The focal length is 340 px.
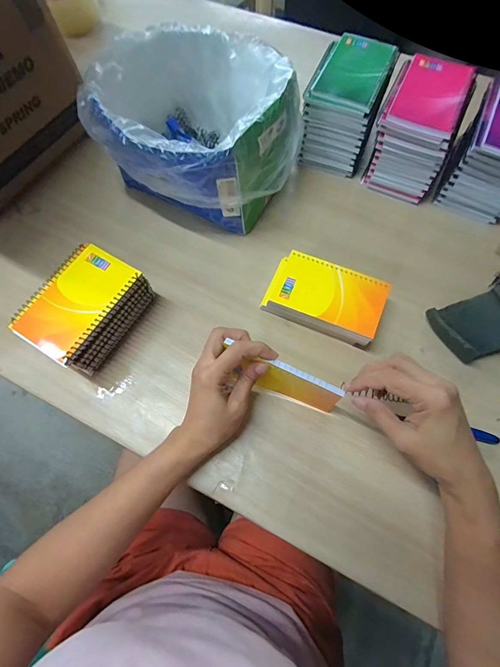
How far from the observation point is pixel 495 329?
404 mm

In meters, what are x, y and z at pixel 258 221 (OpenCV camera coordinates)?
(0.013, -0.168, 0.511)

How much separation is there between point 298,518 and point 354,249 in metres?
0.361

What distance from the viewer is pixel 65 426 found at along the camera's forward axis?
129.0 cm

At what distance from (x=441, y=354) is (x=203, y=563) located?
422mm

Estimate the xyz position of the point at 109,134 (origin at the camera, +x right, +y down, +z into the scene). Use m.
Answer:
(-0.165, -0.233, 0.399)

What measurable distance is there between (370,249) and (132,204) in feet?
1.233

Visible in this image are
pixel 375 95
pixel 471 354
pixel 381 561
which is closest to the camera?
pixel 381 561

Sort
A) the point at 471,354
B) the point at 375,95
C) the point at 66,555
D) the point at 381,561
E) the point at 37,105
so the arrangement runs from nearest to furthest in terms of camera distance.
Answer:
the point at 66,555 → the point at 381,561 → the point at 471,354 → the point at 375,95 → the point at 37,105

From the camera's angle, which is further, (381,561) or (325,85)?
(325,85)

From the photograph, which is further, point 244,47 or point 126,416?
point 244,47

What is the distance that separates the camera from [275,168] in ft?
1.466

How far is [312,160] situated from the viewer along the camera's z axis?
542 millimetres

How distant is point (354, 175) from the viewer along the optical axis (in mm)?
540

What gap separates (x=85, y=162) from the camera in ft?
1.876

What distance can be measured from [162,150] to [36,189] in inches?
11.91

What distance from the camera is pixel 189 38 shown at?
18.33 inches

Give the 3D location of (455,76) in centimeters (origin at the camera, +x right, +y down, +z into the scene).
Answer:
(27.4, -34.2, 45.4)

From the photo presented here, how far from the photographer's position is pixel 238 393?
341 millimetres

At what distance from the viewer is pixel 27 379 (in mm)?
430

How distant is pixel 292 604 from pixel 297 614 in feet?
0.039

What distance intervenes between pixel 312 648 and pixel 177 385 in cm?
33.7

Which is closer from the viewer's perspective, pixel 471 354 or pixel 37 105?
pixel 471 354
